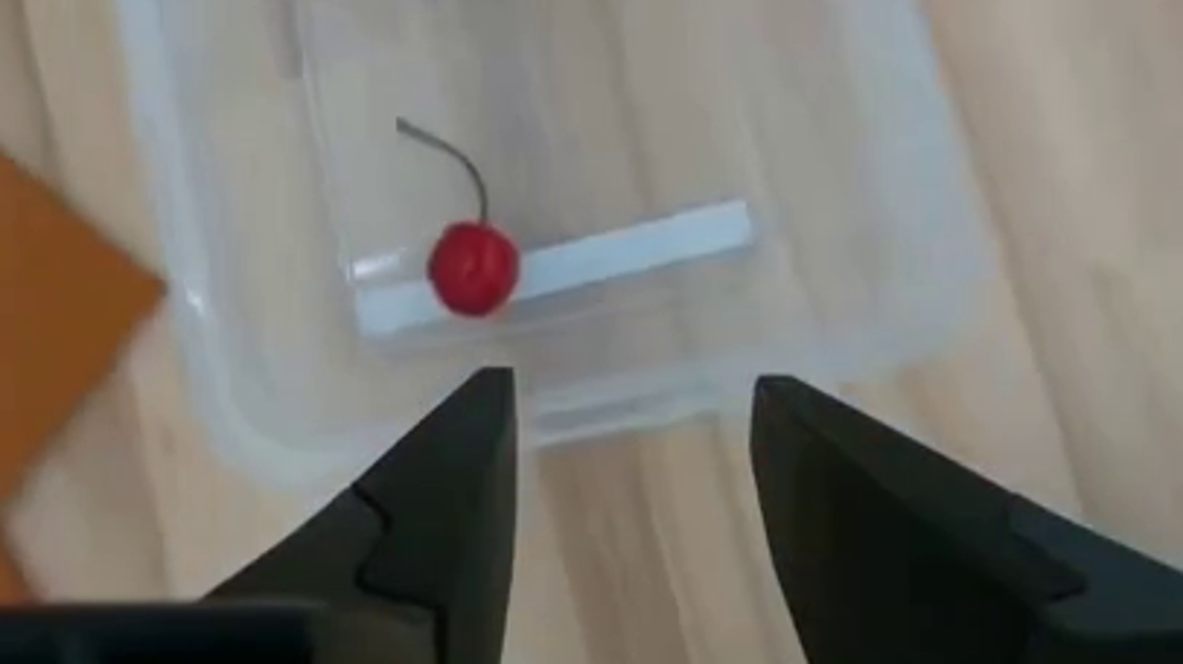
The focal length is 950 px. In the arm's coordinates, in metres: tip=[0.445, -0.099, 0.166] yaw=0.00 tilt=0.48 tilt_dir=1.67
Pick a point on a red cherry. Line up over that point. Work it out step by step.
Red cherry: pixel (473, 266)
Where the gripper would land: (599, 383)
Gap right in the picture ≈ -0.034 m
Gap up in the picture ≈ 0.031 m
Picture right, in the arm's axes = (cos(yaw), sin(yaw)) = (cos(0.00), sin(0.00)) = (1.000, 0.000)
Picture up, in the arm's axes = (-sin(yaw), cos(yaw)) = (0.000, 1.000)
Move = gap right × picture right + gap up × picture up = -0.034 × (1.000, 0.000) + 0.031 × (0.000, 1.000) = (-0.034, 0.031) m
Target = tip + move = (0.445, -0.099) + (-0.034, 0.031) = (0.411, -0.068) m
Length of the move = √((-0.034)² + 0.031²) = 0.046 m
Lined up to begin with (within 0.02 m)? 0.046 ≥ 0.02, so no
